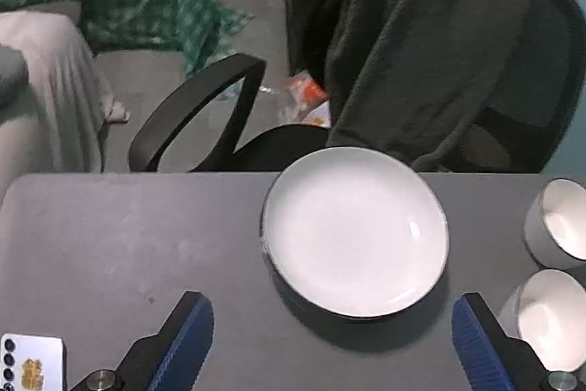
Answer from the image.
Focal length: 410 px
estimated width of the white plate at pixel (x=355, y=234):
17.3 centimetres
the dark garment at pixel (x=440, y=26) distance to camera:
52.9 centimetres
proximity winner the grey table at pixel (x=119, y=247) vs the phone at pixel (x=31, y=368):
The phone
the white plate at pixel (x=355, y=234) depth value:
39.7 centimetres
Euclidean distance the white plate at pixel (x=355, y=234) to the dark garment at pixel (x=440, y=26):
32.8 centimetres
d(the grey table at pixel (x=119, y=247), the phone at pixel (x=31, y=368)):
14.5 centimetres
